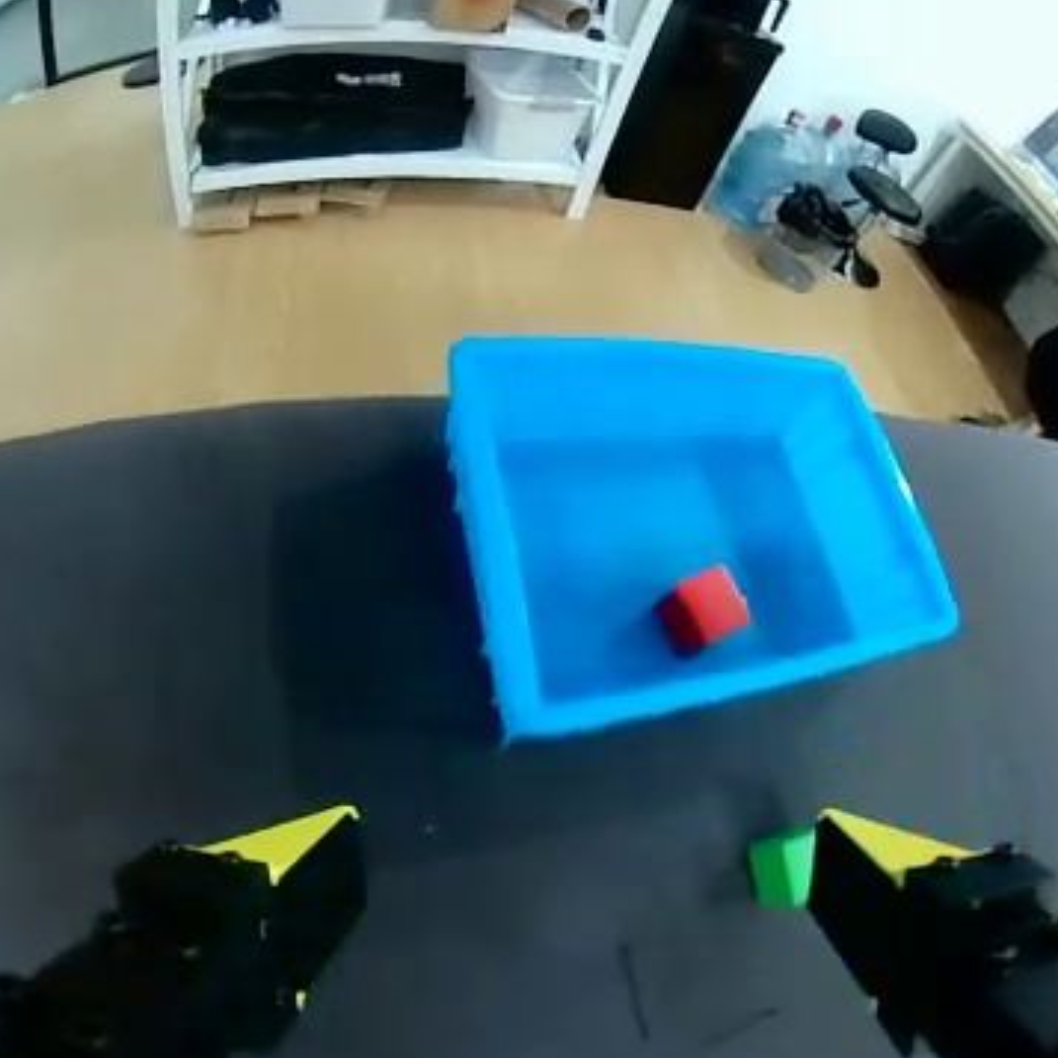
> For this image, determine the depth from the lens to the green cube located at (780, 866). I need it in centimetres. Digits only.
25.0
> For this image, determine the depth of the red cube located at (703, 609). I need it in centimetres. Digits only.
27.6
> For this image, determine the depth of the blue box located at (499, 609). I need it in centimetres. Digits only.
20.8
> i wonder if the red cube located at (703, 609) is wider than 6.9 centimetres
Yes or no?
no
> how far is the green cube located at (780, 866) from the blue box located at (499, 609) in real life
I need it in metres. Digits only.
0.170
